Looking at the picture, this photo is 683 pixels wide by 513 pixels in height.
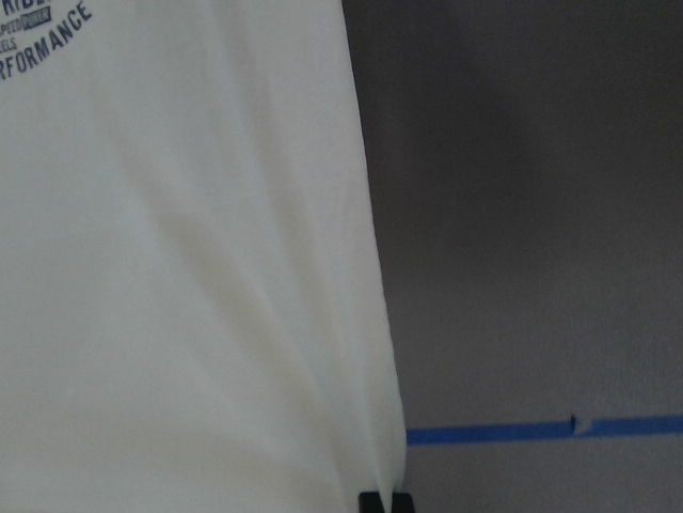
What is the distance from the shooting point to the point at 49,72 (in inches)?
9.74

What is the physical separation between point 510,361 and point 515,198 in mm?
82

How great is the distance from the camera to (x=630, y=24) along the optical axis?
0.636 feet

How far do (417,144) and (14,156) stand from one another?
0.709ft

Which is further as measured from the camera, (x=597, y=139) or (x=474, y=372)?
(x=474, y=372)

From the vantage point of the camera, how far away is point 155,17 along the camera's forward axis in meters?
0.231

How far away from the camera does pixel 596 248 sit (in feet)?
0.725

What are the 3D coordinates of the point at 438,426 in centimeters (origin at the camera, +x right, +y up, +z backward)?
(5.1, -9.2, -26.4)

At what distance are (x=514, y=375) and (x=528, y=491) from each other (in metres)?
0.069

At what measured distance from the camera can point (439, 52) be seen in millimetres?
212

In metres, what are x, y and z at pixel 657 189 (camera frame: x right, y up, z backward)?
(0.134, 0.028, -0.209)

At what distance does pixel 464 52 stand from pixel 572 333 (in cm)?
13.8

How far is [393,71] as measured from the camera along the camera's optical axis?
8.57 inches

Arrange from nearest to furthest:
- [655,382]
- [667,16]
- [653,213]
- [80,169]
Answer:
[667,16]
[653,213]
[655,382]
[80,169]

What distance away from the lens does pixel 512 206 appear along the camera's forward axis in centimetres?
22.3

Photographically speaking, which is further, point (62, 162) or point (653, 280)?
point (62, 162)

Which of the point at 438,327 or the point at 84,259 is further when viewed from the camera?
the point at 84,259

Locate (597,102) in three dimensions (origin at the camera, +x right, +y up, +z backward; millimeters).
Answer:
(105, 63, -204)

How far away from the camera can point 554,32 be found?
201 mm

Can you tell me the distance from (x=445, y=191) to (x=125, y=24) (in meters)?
0.172

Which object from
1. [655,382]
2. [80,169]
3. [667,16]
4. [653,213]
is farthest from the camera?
[80,169]

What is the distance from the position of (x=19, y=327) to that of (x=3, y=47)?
0.153 meters

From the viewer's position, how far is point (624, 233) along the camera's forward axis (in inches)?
8.53
